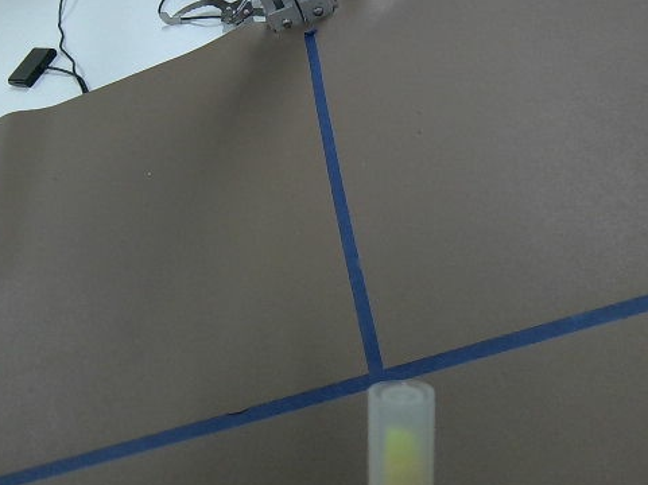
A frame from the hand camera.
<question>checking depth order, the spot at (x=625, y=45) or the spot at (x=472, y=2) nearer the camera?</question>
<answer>spot at (x=625, y=45)</answer>
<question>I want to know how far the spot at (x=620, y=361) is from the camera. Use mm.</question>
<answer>346</answer>
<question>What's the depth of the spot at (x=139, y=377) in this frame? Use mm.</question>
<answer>458</answer>
